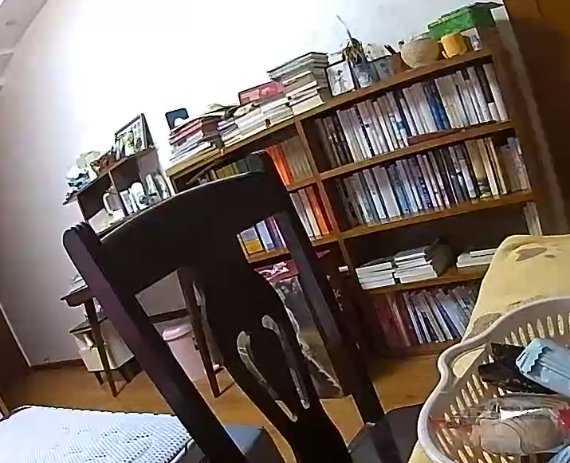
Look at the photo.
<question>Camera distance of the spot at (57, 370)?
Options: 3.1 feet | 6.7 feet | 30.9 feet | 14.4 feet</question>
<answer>14.4 feet</answer>
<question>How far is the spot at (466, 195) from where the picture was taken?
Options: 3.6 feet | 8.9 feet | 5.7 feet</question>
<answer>5.7 feet</answer>
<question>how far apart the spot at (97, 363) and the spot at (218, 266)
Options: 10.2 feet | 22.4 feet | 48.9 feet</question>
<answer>10.2 feet</answer>
